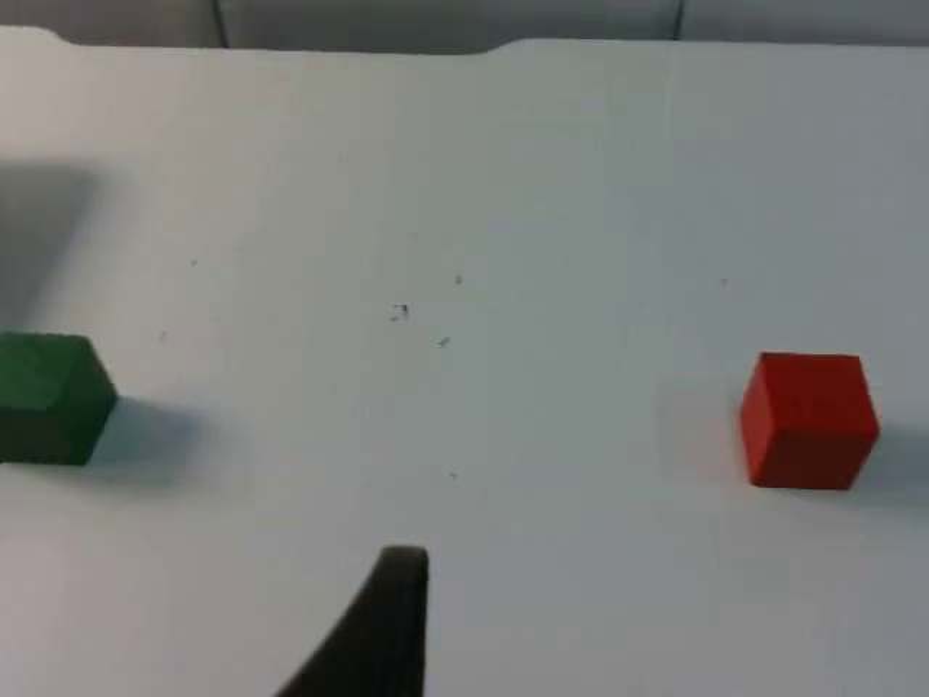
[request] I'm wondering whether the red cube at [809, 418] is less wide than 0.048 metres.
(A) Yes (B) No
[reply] (B) No
